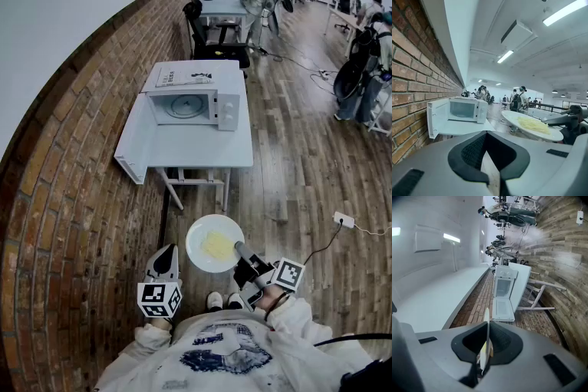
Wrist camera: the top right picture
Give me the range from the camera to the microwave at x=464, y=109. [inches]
35.8 inches
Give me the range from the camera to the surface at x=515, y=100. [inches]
85.4 inches
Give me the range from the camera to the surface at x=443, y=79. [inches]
26.6 inches
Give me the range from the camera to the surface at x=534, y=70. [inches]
157.1 inches
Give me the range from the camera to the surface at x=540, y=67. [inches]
135.5 inches
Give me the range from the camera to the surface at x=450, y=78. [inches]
39.4 inches
